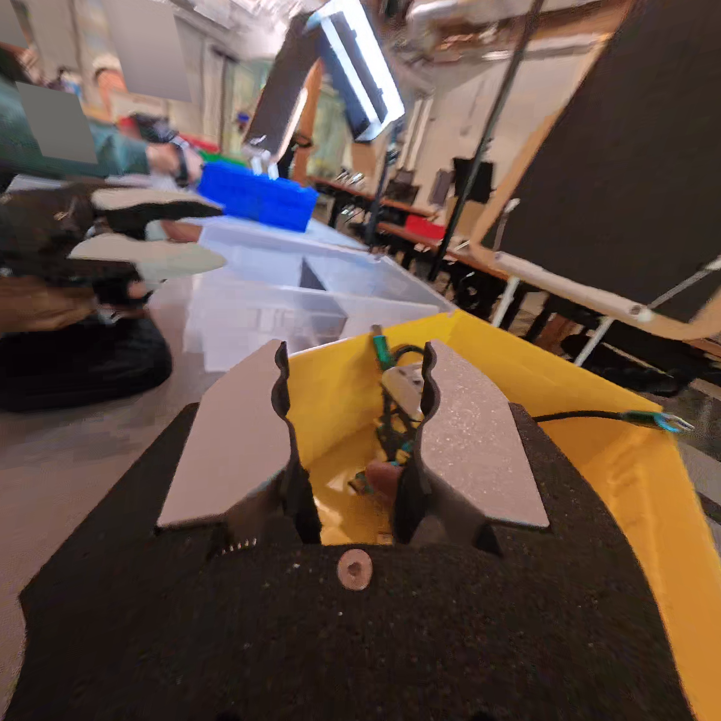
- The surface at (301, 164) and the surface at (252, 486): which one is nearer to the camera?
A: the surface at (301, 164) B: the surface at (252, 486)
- B
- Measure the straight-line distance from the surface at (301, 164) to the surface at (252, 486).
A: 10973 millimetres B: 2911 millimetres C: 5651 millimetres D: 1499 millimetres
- C
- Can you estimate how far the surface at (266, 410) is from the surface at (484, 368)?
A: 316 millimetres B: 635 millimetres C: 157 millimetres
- A
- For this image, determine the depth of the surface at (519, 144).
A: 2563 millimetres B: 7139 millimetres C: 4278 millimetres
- C
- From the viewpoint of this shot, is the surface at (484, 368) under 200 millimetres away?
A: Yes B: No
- B
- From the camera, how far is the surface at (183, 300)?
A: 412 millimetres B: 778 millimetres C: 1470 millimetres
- A
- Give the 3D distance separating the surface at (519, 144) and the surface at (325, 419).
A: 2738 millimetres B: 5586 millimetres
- B
